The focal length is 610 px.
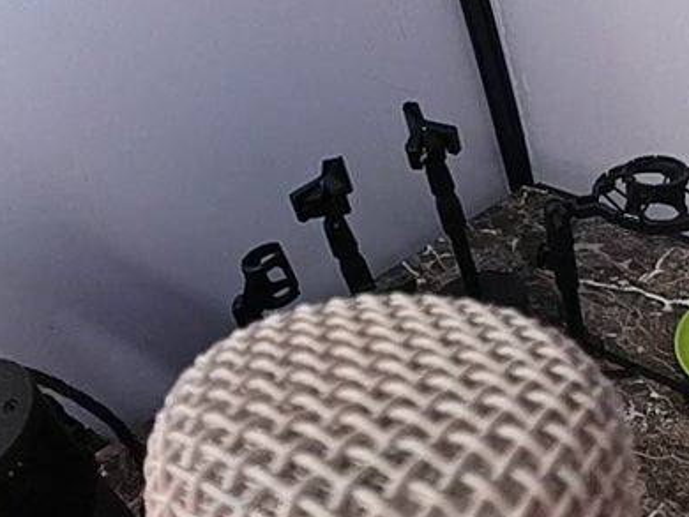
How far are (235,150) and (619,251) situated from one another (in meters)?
0.47

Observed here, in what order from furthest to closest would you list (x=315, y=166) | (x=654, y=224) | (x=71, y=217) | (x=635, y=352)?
(x=315, y=166) → (x=71, y=217) → (x=635, y=352) → (x=654, y=224)

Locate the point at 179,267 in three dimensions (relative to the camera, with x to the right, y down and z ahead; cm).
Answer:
(-20.2, 1.0, 72.3)

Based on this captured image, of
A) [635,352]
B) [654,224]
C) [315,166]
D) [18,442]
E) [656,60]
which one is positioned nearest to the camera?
[18,442]

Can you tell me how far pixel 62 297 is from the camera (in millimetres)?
665

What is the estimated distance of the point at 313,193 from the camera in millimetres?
518

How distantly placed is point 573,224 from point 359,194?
28.4cm

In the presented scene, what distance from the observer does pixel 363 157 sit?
0.79m

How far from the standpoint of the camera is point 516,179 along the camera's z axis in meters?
0.90

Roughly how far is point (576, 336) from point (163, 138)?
488 millimetres

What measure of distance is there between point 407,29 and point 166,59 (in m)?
0.32

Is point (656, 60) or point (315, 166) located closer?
point (656, 60)

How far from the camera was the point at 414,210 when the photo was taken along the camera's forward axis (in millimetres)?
855

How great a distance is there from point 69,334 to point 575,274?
56.9 centimetres

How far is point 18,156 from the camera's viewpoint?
0.59m

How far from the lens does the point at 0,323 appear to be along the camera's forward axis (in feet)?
2.09

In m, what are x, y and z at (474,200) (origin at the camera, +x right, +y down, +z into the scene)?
(0.196, -0.089, 0.901)

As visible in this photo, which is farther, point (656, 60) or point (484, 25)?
point (484, 25)

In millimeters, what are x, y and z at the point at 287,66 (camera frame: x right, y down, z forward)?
(-71, -231, 704)

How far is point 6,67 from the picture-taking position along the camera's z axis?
21.94 inches

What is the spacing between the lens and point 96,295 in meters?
0.69

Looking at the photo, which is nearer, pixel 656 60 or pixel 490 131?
pixel 656 60

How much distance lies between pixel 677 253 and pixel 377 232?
40.1cm
